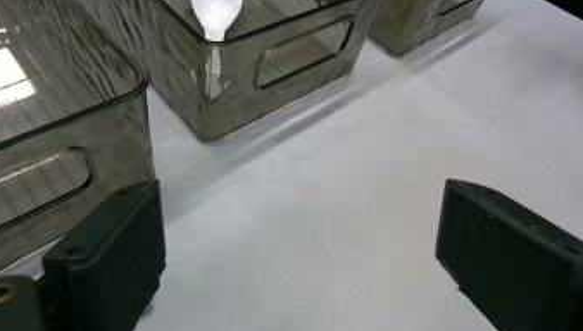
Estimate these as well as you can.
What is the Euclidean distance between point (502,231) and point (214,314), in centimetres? Roughly 14.1 centimetres in a straight line.
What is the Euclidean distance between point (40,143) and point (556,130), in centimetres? Roughly 36.7 centimetres in a straight line.
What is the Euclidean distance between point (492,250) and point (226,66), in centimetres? Roughly 15.4 centimetres in a straight line.
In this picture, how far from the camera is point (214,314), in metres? Looks like 0.178 metres.
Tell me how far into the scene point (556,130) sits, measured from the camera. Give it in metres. About 0.323 metres.
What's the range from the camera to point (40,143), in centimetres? I'd say 13.4 centimetres.
